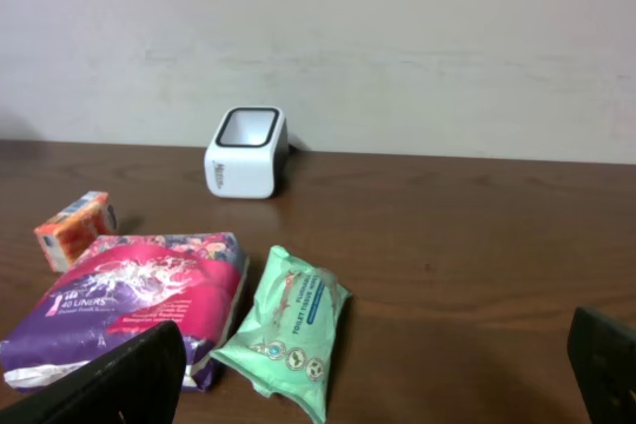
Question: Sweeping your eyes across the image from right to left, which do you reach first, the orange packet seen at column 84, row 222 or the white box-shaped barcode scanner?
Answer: The white box-shaped barcode scanner

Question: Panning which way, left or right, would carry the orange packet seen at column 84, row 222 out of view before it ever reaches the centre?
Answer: Right

